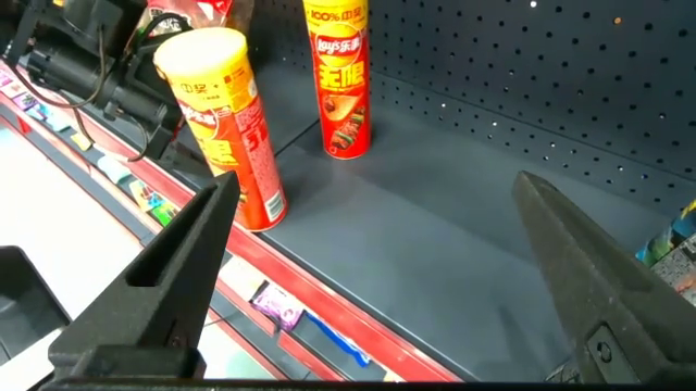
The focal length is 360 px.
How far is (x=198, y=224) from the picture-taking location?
0.094 metres

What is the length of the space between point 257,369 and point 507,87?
1106 mm

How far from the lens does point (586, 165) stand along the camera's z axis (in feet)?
1.395

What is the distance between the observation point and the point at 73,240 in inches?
58.25

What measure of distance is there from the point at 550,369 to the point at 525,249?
0.121 meters

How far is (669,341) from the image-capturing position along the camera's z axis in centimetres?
6.5

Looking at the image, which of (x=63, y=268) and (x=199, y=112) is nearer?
(x=199, y=112)

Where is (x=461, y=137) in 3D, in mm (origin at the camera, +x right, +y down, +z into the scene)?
(162, -86, 505)

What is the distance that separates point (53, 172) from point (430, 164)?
6.522 feet

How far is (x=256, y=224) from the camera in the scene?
1.318 ft

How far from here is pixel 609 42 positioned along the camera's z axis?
33.8 cm

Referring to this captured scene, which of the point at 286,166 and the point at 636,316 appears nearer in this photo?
the point at 636,316

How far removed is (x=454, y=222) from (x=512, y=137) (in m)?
0.151

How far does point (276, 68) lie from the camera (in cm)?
65.4

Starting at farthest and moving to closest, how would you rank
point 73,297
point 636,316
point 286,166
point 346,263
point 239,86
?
point 73,297, point 286,166, point 346,263, point 239,86, point 636,316

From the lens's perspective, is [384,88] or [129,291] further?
[384,88]

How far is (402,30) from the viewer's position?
1.525 ft

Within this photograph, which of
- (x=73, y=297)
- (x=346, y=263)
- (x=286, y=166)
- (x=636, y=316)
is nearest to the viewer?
(x=636, y=316)

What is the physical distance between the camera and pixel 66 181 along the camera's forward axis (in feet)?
5.543

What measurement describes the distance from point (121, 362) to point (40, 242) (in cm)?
188.6

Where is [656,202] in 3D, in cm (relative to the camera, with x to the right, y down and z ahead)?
(34.8, 0.4, 40.3)

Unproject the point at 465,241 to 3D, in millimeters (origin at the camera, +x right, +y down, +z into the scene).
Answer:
(129, 47, 389)

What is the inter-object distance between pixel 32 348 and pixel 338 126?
46.2 centimetres
